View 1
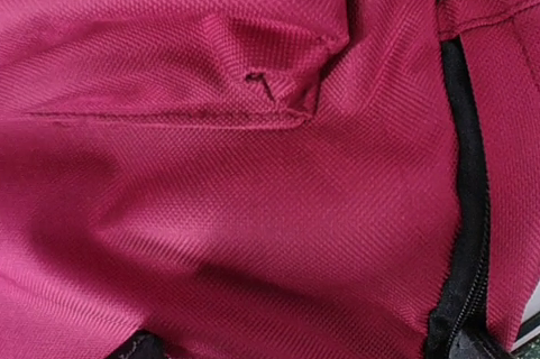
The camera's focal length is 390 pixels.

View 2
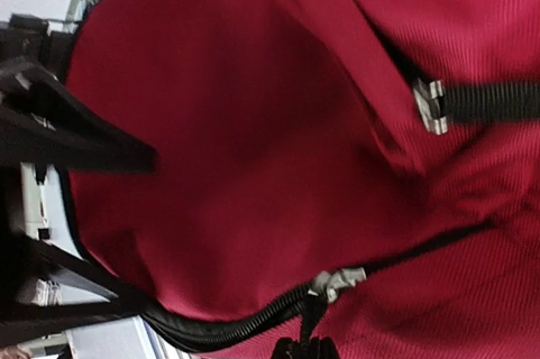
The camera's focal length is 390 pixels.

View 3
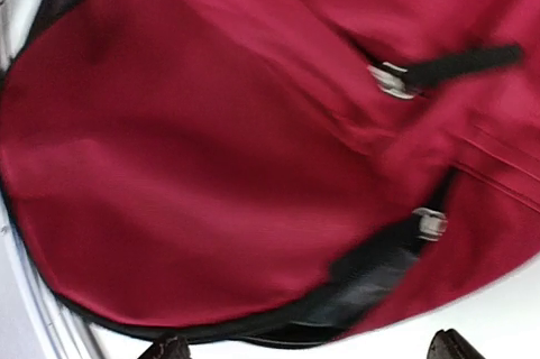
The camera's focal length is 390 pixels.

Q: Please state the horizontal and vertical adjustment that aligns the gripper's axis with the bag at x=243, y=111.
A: 3.7 centimetres left and 2.3 centimetres up
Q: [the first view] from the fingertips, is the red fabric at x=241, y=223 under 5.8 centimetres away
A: Yes
